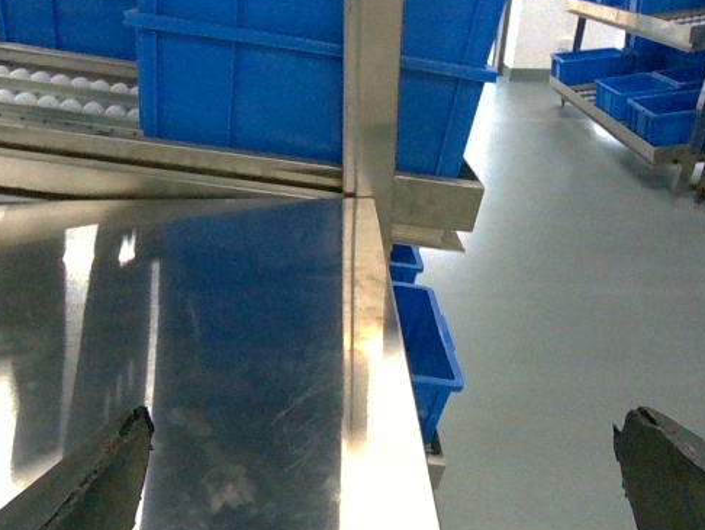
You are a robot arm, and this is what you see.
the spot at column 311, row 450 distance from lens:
14.4 inches
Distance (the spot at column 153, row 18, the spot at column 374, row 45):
11.4 inches
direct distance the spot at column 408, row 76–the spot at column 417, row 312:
27.3 inches
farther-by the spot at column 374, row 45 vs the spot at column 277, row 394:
9.8 inches
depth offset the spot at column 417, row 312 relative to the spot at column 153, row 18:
24.7 inches
